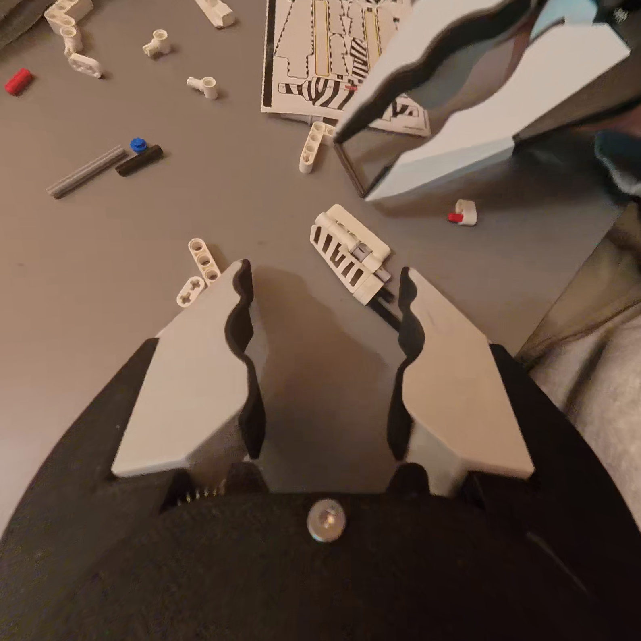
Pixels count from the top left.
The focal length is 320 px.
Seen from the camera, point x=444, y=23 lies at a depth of 0.123 m.
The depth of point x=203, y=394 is 0.077 m.
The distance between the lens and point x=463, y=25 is 0.122 m.
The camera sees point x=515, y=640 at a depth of 0.041 m.
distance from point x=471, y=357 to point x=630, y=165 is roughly 0.222 m
